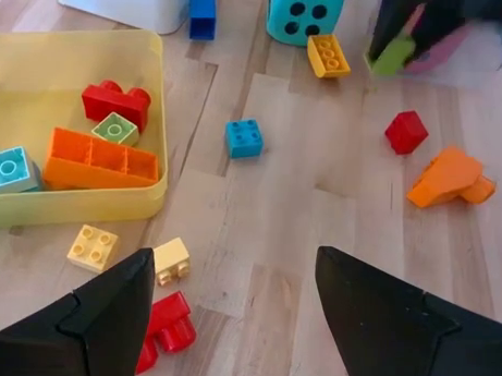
In the frame, the red block at pixel x=405, y=132 relative to the blue block at pixel x=243, y=135 is on the right.
The horizontal direction the blue block at pixel x=243, y=135 must move in the image to reach the pale yellow block at pixel x=93, y=250 is left.
Vertical direction of the blue block at pixel x=243, y=135 from the pale yellow block at pixel x=93, y=250 in the frame: up
Considering only the image's vertical axis, the way the pale yellow block at pixel x=93, y=250 lies from the red block at pixel x=405, y=132 is down.
